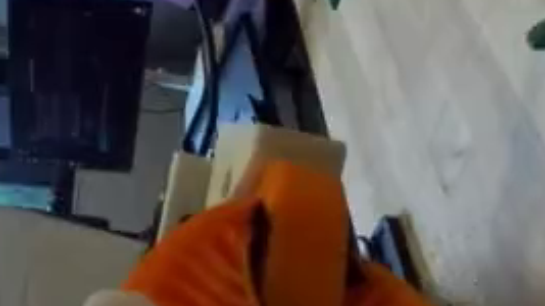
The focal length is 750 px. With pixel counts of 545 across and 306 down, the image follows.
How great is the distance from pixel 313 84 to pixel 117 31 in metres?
1.19

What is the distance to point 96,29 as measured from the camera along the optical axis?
6.161ft

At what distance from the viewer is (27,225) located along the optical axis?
33.8 centimetres

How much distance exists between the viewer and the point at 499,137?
423mm

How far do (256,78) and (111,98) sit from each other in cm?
122.4

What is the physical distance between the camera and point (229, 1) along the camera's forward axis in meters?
1.61

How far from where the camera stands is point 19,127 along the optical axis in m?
2.04

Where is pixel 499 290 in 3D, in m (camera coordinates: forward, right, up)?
(0.402, 0.124, -0.075)

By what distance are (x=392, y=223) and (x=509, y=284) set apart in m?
0.15

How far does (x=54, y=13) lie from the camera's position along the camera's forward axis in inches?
73.41

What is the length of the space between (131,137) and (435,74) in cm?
159.8

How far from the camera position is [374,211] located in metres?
0.59

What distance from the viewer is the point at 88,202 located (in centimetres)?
311.4

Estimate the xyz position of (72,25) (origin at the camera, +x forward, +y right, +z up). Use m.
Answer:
(1.880, -0.496, 0.315)

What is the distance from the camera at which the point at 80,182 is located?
121.25 inches

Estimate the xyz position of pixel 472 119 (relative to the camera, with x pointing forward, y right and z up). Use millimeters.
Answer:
(455, 122, 20)
